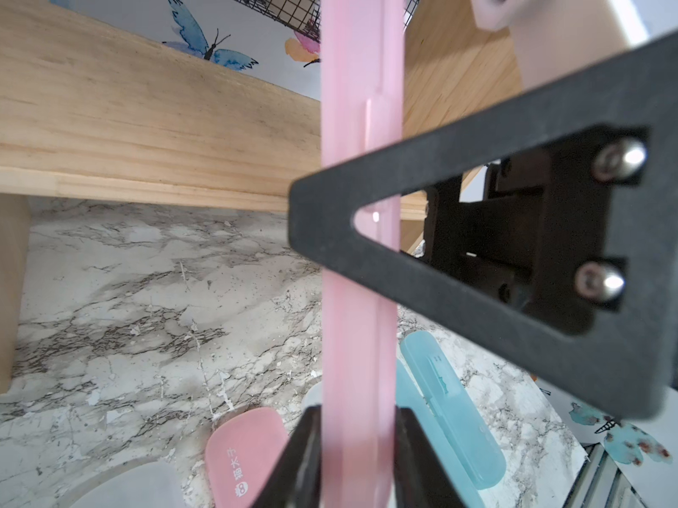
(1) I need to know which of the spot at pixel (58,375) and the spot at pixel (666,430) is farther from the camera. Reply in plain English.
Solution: The farther one is the spot at pixel (666,430).
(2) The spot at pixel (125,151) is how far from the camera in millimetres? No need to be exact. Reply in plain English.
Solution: That's 176 millimetres.
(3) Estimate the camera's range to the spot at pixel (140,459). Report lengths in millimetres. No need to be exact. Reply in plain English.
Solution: It's roughly 255 millimetres from the lens.
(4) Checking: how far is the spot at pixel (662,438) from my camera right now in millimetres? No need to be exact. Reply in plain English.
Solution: About 472 millimetres from the camera.
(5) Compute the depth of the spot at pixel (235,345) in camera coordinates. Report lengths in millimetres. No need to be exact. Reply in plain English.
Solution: I'd estimate 353 millimetres.
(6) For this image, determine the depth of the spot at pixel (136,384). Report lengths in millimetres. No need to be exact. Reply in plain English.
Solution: It's about 287 millimetres away.
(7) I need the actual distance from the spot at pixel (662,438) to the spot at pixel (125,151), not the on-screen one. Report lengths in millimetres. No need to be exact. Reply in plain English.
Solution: It's about 854 millimetres.
